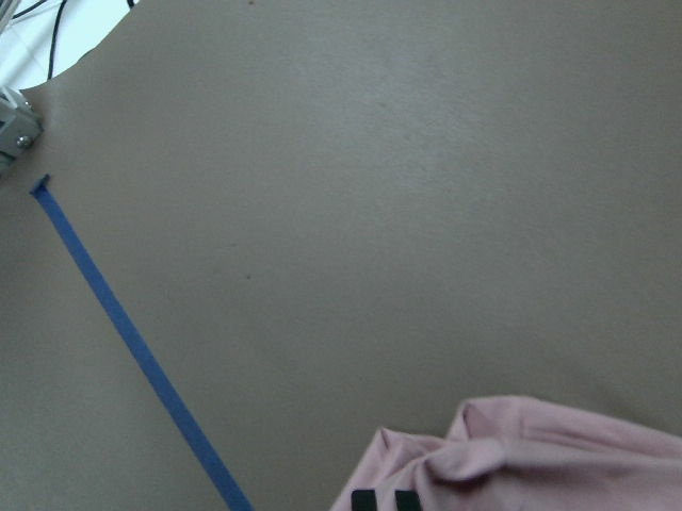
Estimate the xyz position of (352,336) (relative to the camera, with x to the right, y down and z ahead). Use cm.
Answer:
(0.5, 4.1, 24.1)

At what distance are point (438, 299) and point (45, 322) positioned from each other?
238 millimetres

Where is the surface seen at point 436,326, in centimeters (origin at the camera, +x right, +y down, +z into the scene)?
(4.4, 3.4, 23.0)

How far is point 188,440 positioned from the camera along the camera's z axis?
253 mm

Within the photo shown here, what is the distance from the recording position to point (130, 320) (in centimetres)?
28.2

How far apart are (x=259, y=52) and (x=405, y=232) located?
0.15m

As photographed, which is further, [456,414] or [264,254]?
[264,254]

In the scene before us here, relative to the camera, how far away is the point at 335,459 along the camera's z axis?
0.23 m

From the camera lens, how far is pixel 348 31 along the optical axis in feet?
0.94

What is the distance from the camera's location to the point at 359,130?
0.880ft

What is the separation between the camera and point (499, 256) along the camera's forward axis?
229 mm

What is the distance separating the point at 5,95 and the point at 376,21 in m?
0.24

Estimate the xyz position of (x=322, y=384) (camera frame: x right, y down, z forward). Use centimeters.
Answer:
(-1.0, 6.4, 23.9)

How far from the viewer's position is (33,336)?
11.87 inches

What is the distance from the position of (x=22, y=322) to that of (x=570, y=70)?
1.133 ft

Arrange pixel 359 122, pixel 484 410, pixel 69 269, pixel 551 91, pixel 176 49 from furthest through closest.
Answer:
pixel 176 49 > pixel 69 269 > pixel 359 122 > pixel 551 91 > pixel 484 410

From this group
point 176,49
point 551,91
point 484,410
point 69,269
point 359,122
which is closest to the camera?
point 484,410

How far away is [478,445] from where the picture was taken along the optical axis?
0.684 ft

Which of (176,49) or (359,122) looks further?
(176,49)

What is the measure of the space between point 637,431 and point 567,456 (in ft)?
0.09

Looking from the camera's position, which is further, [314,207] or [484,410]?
[314,207]

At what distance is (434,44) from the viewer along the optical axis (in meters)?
0.27

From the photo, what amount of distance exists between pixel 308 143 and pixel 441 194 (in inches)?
3.23
